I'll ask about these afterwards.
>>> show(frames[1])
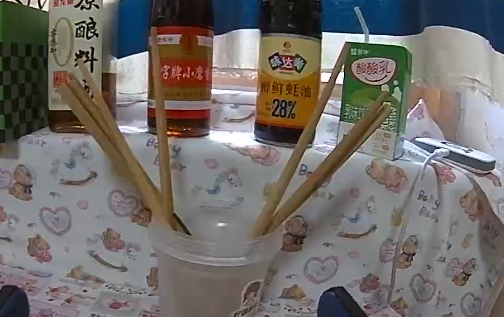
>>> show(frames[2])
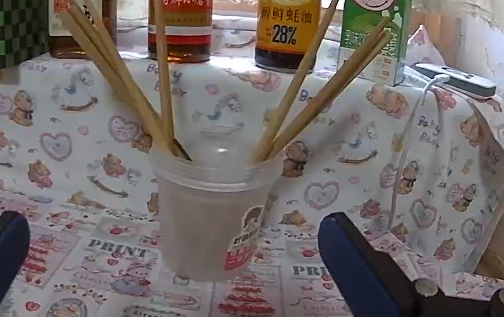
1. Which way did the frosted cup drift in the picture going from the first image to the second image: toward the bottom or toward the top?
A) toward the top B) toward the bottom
A
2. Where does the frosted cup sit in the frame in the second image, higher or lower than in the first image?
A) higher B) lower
A
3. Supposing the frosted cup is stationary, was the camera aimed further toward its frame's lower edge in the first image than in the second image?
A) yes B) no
B
